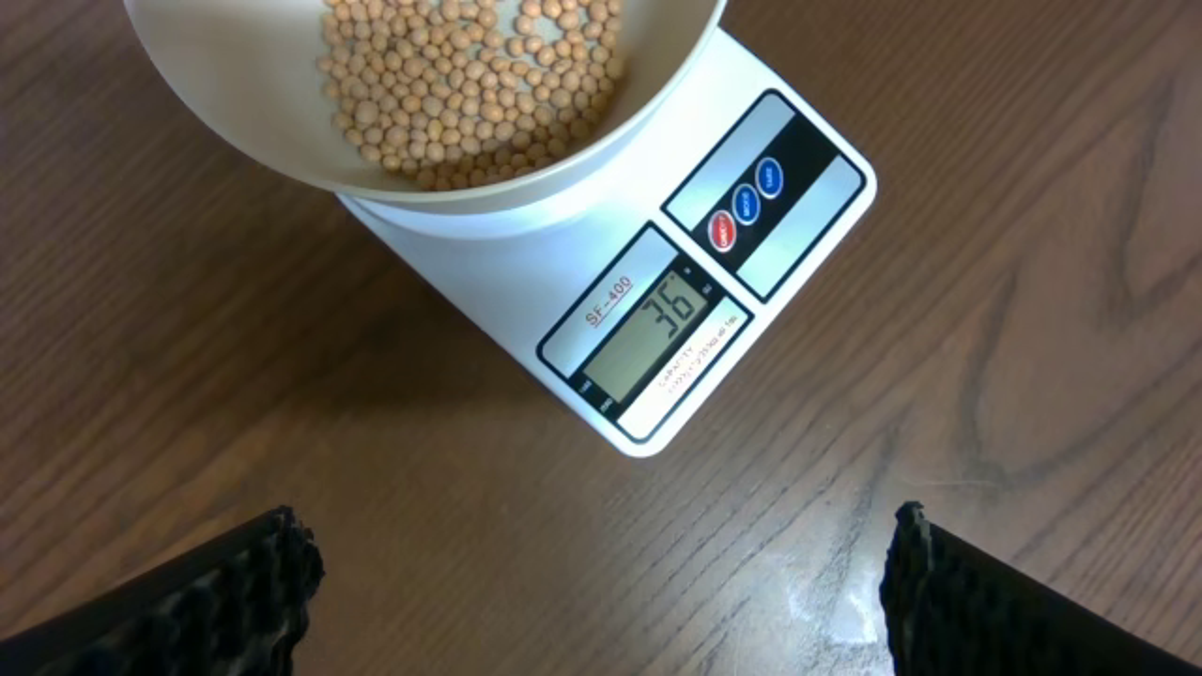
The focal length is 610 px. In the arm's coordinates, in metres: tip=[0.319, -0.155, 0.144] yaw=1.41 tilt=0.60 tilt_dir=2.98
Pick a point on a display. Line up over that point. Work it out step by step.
Display: pixel (669, 310)
Spot straight below the gripper: (604, 474)
Gap right in the image ≈ 0.025 m
Gap up in the image ≈ 0.064 m
Image right, in the arm's axes = (cos(yaw), sin(yaw)) = (cos(1.41), sin(1.41)) = (0.160, 0.987)
Image up, in the arm's axes = (-sin(yaw), cos(yaw)) = (-0.987, 0.160)
Move = gap right × image right + gap up × image up = 0.025 × (0.160, 0.987) + 0.064 × (-0.987, 0.160) = (-0.059, 0.035) m
Goal = tip + move = (0.319, -0.155) + (-0.059, 0.035) = (0.260, -0.120) m
Distance to move = √((-0.059)² + 0.035²) = 0.069 m
Already lined up (within 0.02 m)? 0.069 ≥ 0.02, so no
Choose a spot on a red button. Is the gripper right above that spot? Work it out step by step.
Red button: pixel (720, 222)
Spot straight below the gripper: (604, 474)
Gap right in the image ≈ 0.045 m
Gap up in the image ≈ 0.099 m
Image right, in the arm's axes = (cos(yaw), sin(yaw)) = (cos(1.41), sin(1.41)) = (0.160, 0.987)
Image up, in the arm's axes = (-sin(yaw), cos(yaw)) = (-0.987, 0.160)
Move = gap right × image right + gap up × image up = 0.045 × (0.160, 0.987) + 0.099 × (-0.987, 0.160) = (-0.091, 0.060) m
Goal = tip + move = (0.319, -0.155) + (-0.091, 0.060) = (0.228, -0.095) m
Distance to move = √((-0.091)² + 0.060²) = 0.109 m
Lined up (within 0.02 m)? 0.109 ≥ 0.02, so no
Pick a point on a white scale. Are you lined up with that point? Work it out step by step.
White scale: pixel (628, 297)
Spot straight below the gripper: (604, 474)
Gap right in the image ≈ 0.009 m
Gap up in the image ≈ 0.068 m
Image right, in the arm's axes = (cos(yaw), sin(yaw)) = (cos(1.41), sin(1.41)) = (0.160, 0.987)
Image up, in the arm's axes = (-sin(yaw), cos(yaw)) = (-0.987, 0.160)
Move = gap right × image right + gap up × image up = 0.009 × (0.160, 0.987) + 0.068 × (-0.987, 0.160) = (-0.066, 0.020) m
Goal = tip + move = (0.319, -0.155) + (-0.066, 0.020) = (0.253, -0.135) m
Distance to move = √((-0.066)² + 0.020²) = 0.069 m
Lined up (within 0.02 m)? 0.069 ≥ 0.02, so no
